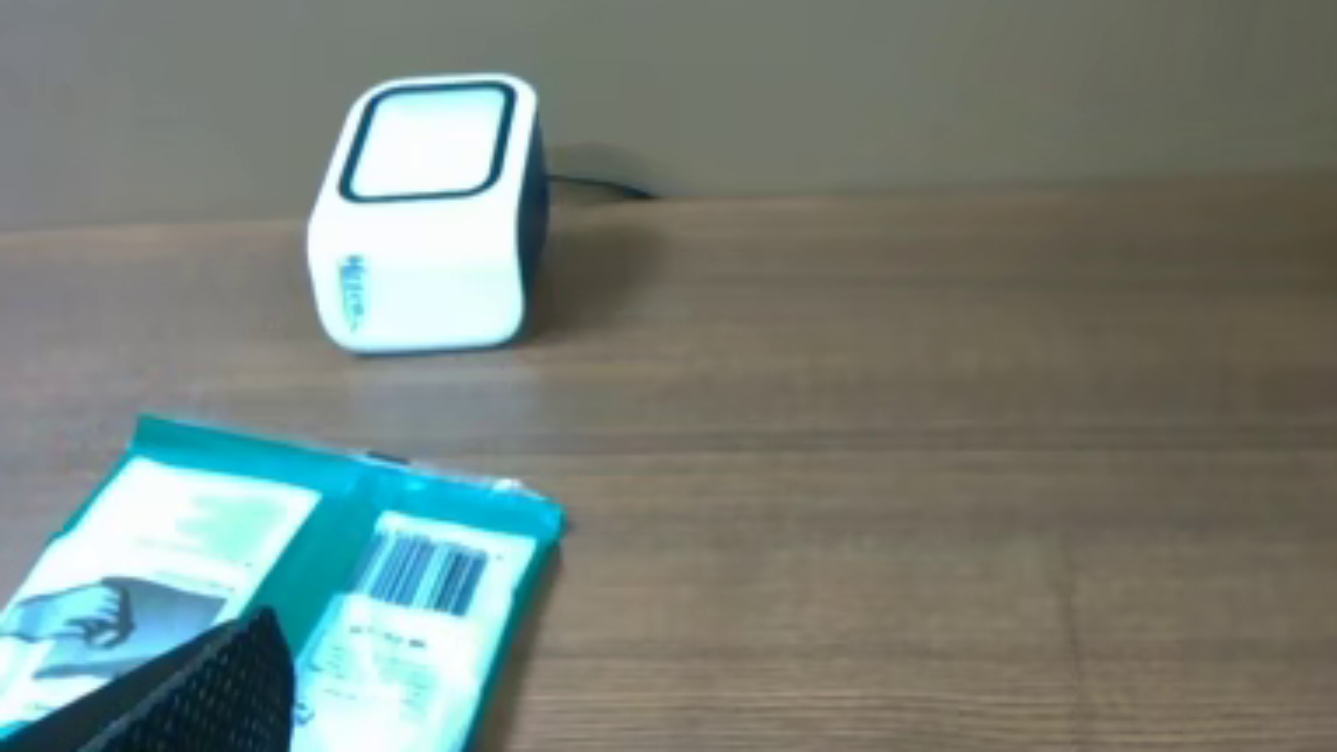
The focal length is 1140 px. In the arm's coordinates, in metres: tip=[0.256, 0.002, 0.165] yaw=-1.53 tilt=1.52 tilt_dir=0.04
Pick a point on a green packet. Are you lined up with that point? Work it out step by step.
Green packet: at (236, 522)
Going straight down, the gripper lands: below the image
Gap right in the image ≈ -0.194 m
Gap up in the image ≈ 0.205 m
Image right, in the arm's axes = (cos(yaw), sin(yaw)) = (cos(-1.53), sin(-1.53)) = (0.041, -0.999)
Image up, in the arm's axes = (-sin(yaw), cos(yaw)) = (0.999, 0.041)
Move = gap right × image right + gap up × image up = -0.194 × (0.041, -0.999) + 0.205 × (0.999, 0.041) = (0.197, 0.202) m
Target = tip + move = (0.256, 0.002) + (0.197, 0.202) = (0.453, 0.204) m
Length of the move = √(0.197² + 0.202²) = 0.282 m
Lined up (within 0.02 m)? 0.282 ≥ 0.02, so no
